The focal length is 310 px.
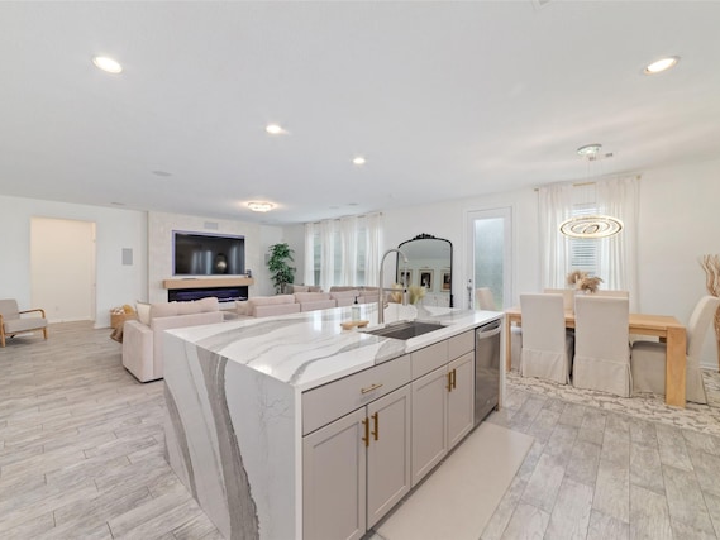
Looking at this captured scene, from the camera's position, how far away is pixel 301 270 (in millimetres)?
9508

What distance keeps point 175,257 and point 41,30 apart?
21.6 feet

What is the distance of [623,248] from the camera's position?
177 inches

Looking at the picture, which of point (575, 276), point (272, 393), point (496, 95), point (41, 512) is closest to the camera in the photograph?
point (272, 393)

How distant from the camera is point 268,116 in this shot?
267 cm

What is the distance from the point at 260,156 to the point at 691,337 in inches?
192

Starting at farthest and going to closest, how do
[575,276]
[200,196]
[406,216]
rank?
[406,216] > [200,196] > [575,276]

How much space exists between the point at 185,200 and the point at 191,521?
18.8ft

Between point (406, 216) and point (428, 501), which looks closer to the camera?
point (428, 501)

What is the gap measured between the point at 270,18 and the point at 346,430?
81.5 inches

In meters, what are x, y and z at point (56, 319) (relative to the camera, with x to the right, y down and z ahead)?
(-7.42, 1.20, 7.24)

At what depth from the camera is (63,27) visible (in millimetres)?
1617

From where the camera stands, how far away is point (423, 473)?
184cm

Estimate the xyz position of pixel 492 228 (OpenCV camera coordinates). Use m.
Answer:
(2.43, -0.77, 5.78)

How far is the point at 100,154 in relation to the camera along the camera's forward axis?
11.5 feet

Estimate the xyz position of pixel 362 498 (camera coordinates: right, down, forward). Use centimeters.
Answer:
(1, 105, 141)

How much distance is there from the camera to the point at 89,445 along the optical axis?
88.5 inches

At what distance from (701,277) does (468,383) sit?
13.2 ft

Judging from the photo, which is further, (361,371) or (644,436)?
(644,436)

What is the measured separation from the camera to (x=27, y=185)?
4.77 m

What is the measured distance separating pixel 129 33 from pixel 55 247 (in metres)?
8.49

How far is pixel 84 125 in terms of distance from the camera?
9.07ft
